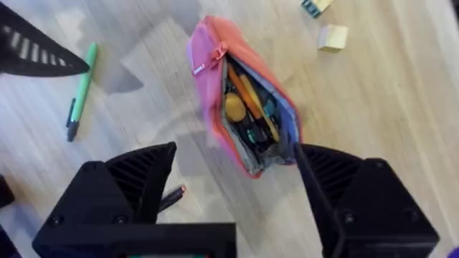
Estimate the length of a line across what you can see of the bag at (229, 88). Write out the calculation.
True size ≈ 21.9 cm
Edges: (190, 37), (287, 163)
Size in pixels = √((287 − 190)² + (163 − 37)²) = 159 px
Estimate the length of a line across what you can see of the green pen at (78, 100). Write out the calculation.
True size ≈ 14.5 cm
Edges: (67, 141), (94, 43)
Size in pixels = √((94 − 67)² + (141 − 43)²) = 102 px
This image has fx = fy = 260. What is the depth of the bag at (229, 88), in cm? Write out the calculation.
Distance from the camera = focal length × true size / size in pixels = 260 × 21.9 / 159 = 35.8 cm
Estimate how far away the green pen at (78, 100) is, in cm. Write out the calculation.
Distance from the camera = focal length × true size / size in pixels = 260 × 14.5 / 102 = 37.0 cm
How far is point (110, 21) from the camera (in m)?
0.372
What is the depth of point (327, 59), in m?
0.402
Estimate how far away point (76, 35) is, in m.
0.370
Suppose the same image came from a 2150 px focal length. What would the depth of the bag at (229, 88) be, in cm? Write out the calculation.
Distance from the camera = focal length × true size / size in pixels = 2150 × 21.9 / 159 = 296.1 cm
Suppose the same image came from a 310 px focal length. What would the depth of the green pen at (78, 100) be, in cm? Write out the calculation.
Distance from the camera = focal length × true size / size in pixels = 310 × 14.5 / 102 = 44.1 cm
